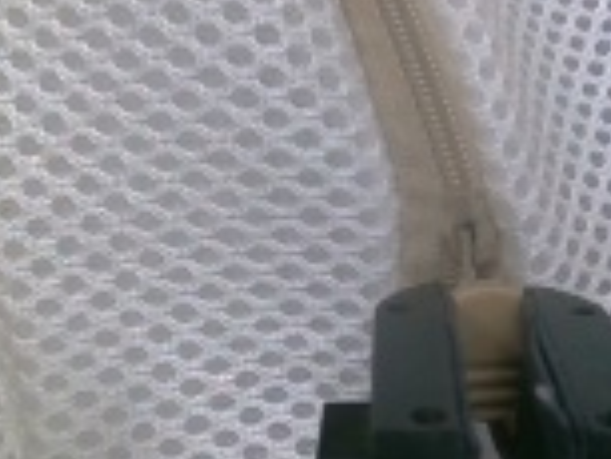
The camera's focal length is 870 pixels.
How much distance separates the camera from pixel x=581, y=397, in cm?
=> 7.8 cm
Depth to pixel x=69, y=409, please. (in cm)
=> 12.1 cm
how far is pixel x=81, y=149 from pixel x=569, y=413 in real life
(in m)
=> 0.079 m
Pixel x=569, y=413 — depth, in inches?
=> 3.0 in
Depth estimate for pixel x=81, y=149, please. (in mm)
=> 127 mm
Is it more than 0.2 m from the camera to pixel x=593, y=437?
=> Nope
